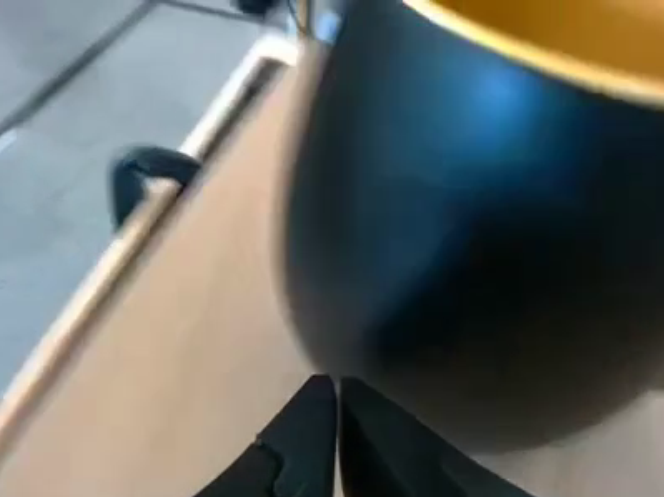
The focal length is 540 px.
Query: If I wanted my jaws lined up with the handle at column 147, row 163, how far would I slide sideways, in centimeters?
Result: Left: 11.8 centimeters
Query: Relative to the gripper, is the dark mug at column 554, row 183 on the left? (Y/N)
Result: N
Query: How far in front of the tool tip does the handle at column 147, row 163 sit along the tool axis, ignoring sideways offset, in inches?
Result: 12.7 inches
